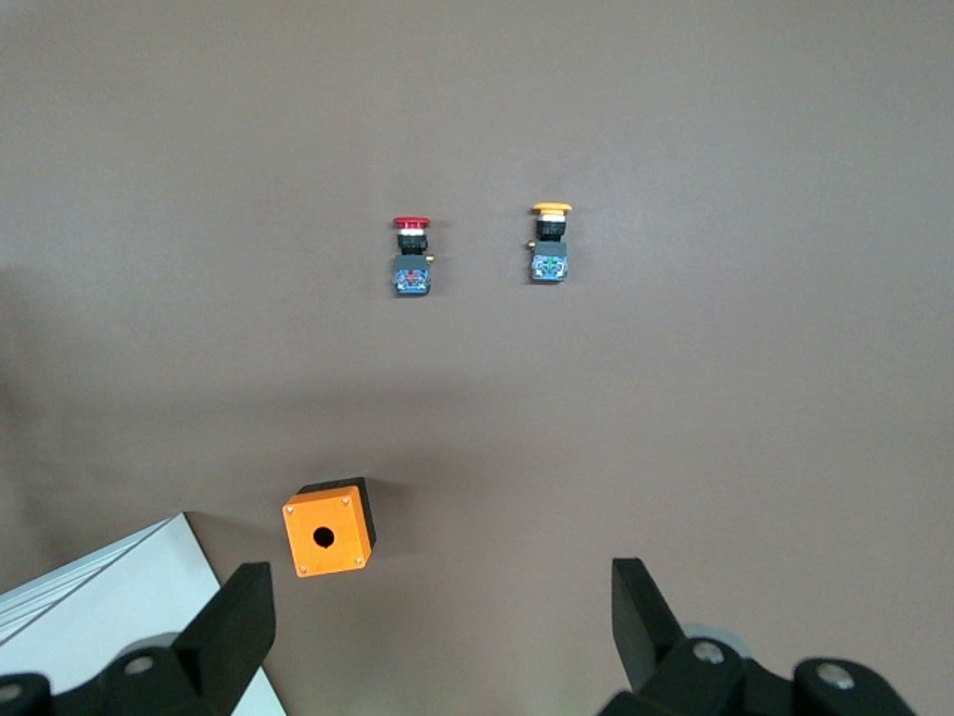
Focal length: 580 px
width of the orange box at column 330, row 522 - 8.6 centimetres.
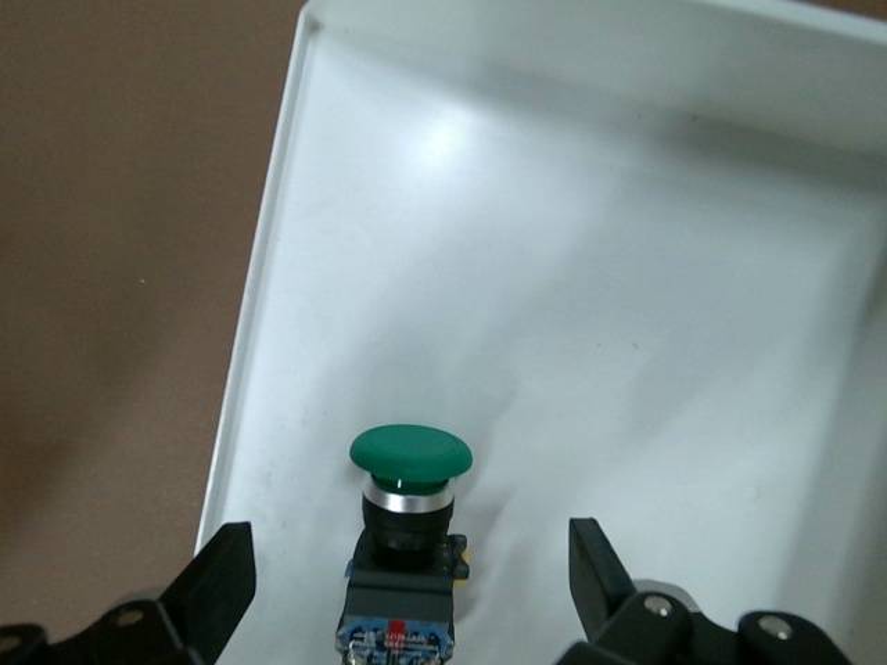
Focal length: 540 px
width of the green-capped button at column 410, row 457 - 3.7 centimetres.
